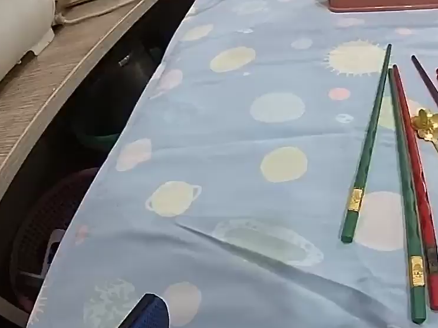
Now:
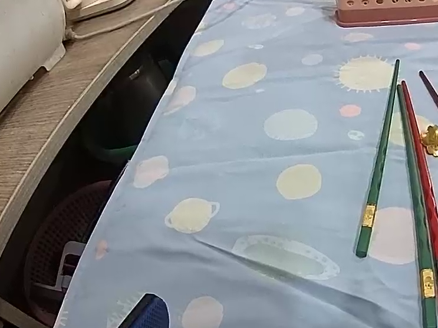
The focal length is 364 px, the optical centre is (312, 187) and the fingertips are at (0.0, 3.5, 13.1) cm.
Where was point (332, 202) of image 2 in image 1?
[318, 186]
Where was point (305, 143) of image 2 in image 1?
[291, 126]
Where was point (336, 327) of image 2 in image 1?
[319, 316]
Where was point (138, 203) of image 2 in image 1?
[120, 187]
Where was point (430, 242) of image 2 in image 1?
[420, 229]
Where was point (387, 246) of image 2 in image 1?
[374, 232]
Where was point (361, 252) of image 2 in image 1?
[346, 237]
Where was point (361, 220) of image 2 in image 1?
[347, 204]
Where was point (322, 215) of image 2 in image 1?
[306, 199]
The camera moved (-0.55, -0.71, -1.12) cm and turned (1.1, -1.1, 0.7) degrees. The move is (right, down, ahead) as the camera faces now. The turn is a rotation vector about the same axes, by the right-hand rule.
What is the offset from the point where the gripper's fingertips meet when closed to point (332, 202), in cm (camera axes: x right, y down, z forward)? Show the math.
In image 1: (318, 186)
Lens distortion: small
Without the rotation = (318, 186) rotated by (-1.1, 1.1, -0.7) degrees = (325, 193)
Shift in y = 193 - 202 = -9 px, too small to triangulate
Estimated depth: about 26.6 cm
Right of the camera = (x - centre x) * depth / focal length = (332 - 312) * 26.6 / 364 = 1.5 cm
Down from the camera = (y - centre y) * depth / focal length = (202 - 187) * 26.6 / 364 = 1.1 cm
From the fingertips = (right, down, depth) - fingertips = (1.5, 1.1, 26.6) - (0.0, 3.5, 13.1) = (1.5, -2.4, 13.5) cm
Would closing now pinch that exact spot? no
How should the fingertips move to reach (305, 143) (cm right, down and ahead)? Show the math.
In image 1: (291, 126)
Lens distortion: small
Without the rotation = (291, 126) rotated by (-1.1, 1.1, -0.7) degrees = (297, 133)
Shift in y = 133 - 143 = -10 px
Pixels from centre = 133 - 187 = -54 px
Depth = (focal length * move down - pixels from centre * move ahead) / shift = (364 * (-0.71) - (-54) * (-1.12)) / (-10) = (-258.44 - 60.48) / (-10) = -318.92 / (-10) = 31.9 cm
Right of the camera = (x - centre x) * depth / focal length = (305 - 312) * 31.9 / 364 = -0.6 cm
Down from the camera = (y - centre y) * depth / focal length = (143 - 187) * 31.9 / 364 = -3.9 cm
From the fingertips = (right, down, depth) - fingertips = (-0.6, -3.9, 31.9) - (0.0, 3.5, 13.1) = (-0.6, -7.4, 18.8) cm
Would closing now pinch that exact spot? no
